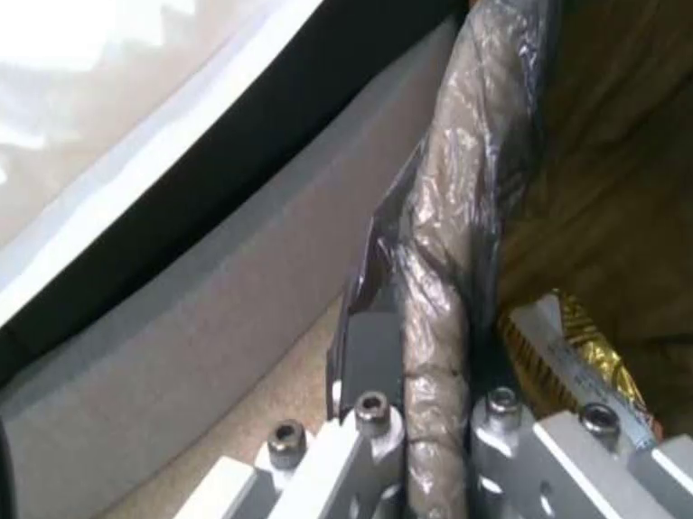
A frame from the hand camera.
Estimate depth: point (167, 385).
49.2cm

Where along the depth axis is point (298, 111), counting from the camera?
51.4cm

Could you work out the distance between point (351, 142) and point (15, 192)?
36.0cm

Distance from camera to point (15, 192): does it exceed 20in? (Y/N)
N

